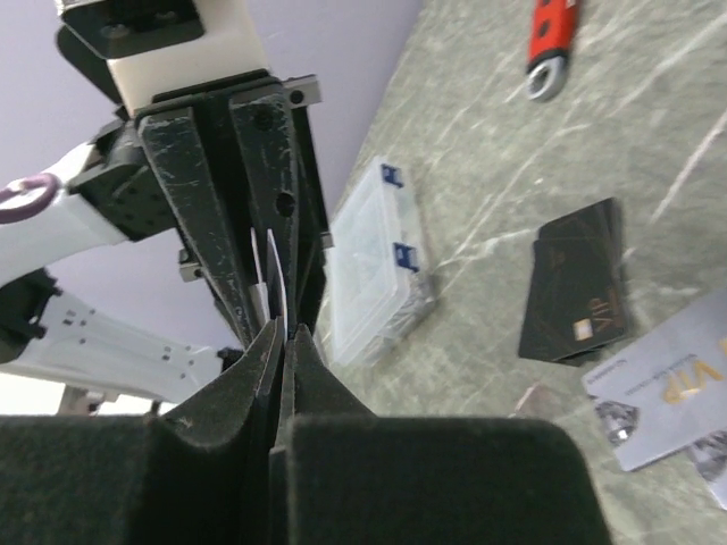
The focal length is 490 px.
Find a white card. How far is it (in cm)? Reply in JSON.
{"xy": [690, 380], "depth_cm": 22.3}
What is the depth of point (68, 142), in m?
0.704
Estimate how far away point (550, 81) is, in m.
0.358
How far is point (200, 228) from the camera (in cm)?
19.6
